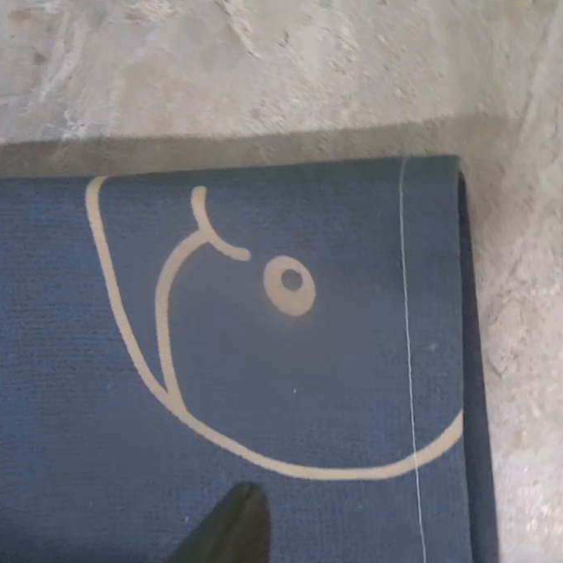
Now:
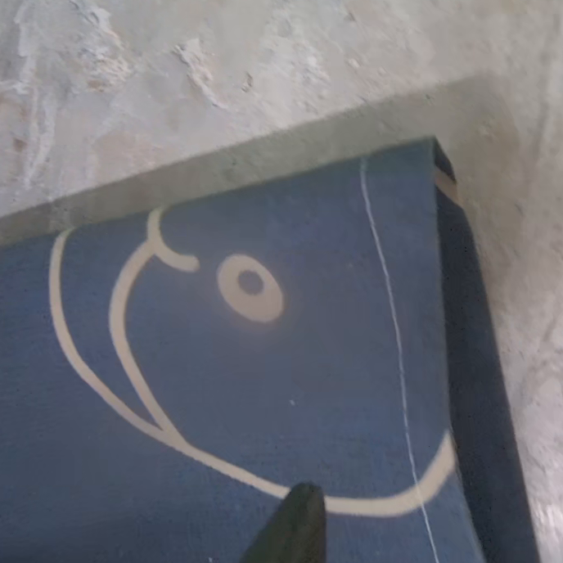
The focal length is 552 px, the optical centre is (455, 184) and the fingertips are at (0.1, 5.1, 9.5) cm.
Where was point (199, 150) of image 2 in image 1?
[229, 88]
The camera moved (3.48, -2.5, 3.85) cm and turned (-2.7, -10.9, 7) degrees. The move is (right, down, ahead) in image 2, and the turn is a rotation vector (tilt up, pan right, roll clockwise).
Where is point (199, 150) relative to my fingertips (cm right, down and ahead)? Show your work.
Same point in image 1: (229, 88)
Lens distortion: small
With the camera's turn undone = (229, 88) rotated by (2.7, 10.9, -7) degrees = (332, 88)
Disparity in x = 332 - 199 = 133 px
Pixels from centre = 332 - 455 = -123 px
Depth = (focal length × move right - pixels from centre × move ahead) / disparity = (552 × 3.48 - (-123) × 3.85) / 133 = (1920.96 - (-473.55)) / 133 = 2394.51 / 133 = 18.0 cm
Right of the camera = (x - centre x) × depth / focal length = (199 - 455) × 18.0 / 552 = -8.3 cm
Down from the camera = (y - centre y) × depth / focal length = (150 - 184) × 18.0 / 552 = -1.1 cm
From the fingertips = (right, down, depth) - fingertips = (-8.3, -1.1, 18.0) - (0.1, 5.1, 9.5) = (-8.4, -6.2, 8.5) cm
If I closed now, would that point be between the fingertips? no
